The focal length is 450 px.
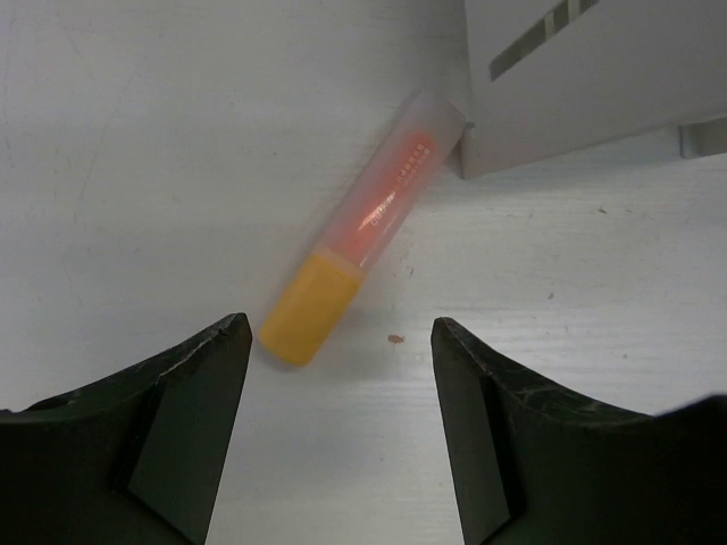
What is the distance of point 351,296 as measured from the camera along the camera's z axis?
174 millimetres

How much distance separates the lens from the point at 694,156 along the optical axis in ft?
0.634

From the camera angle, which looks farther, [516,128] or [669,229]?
[669,229]

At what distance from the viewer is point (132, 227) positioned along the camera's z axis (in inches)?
6.92

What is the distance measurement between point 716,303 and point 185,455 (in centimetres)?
23.1

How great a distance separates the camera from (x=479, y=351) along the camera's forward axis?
0.357 feet

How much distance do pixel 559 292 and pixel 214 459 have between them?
15.5 cm

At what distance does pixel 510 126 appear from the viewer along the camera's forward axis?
139 mm

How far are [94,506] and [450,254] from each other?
15.2 centimetres

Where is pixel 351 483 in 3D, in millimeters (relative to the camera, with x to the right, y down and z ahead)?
(-2, 91, 197)

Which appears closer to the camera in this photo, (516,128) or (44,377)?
(516,128)

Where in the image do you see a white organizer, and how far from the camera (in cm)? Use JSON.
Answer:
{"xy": [591, 78], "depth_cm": 9.9}

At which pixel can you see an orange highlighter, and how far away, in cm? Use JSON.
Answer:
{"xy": [361, 233], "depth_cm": 17.3}

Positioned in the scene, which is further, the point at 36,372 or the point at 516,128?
the point at 36,372

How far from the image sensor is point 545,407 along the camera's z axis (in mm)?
74

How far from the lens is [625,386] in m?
0.204

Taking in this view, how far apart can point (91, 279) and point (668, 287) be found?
0.249 m

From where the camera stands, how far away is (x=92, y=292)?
0.581 feet

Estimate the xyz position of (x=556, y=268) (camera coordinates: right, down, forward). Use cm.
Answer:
(8.8, -0.4, 19.4)
